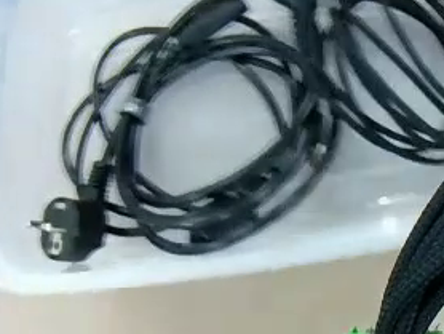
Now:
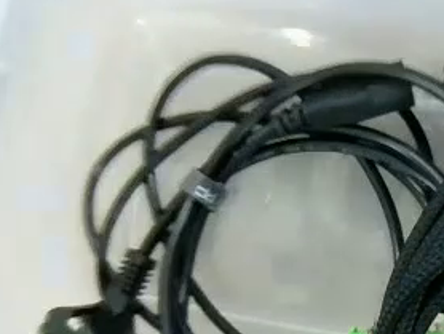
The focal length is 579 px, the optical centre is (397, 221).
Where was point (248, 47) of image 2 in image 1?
[140, 21]
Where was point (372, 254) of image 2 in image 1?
[262, 124]
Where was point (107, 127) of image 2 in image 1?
[67, 101]
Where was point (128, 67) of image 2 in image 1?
[72, 63]
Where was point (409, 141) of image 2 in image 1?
[261, 40]
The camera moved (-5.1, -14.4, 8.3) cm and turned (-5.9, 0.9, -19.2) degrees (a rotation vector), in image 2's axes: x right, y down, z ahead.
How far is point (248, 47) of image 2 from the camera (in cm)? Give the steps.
Match in image 1: (140, 21)
Lens distortion: too large to triangulate
Depth ≈ 25.7 cm
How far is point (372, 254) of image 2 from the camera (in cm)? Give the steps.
Match in image 1: (262, 124)
Lens distortion: small
Corrected for the turn = (262, 124) rotated by (5.9, -0.9, 19.2) degrees = (300, 20)
Shift in y = 20 - 254 = -234 px
Pixels from centre = 20 - 221 = -201 px
Depth = (focal length × move down - pixels from centre × move ahead) / shift = (579 × (-14.4) - (-201) × 8.3) / (-234) = (-8337.6 - (-1668.3)) / (-234) = -6669.3 / (-234) = 28.5 cm
